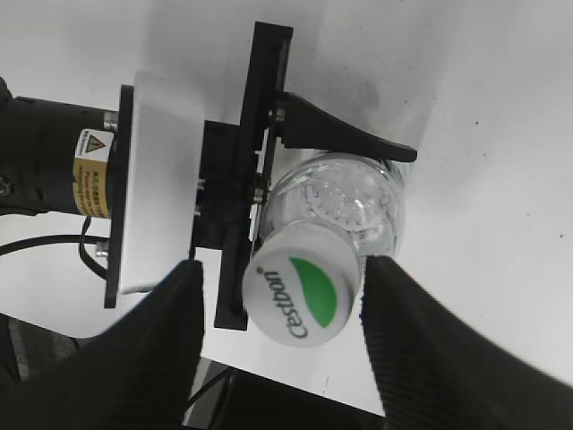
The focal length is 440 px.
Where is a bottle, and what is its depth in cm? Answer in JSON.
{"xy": [333, 214], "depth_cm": 18.7}
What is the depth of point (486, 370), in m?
0.069
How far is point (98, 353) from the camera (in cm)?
7.6
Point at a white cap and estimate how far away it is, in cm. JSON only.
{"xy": [301, 281], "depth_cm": 12.9}
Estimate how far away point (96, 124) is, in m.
0.222
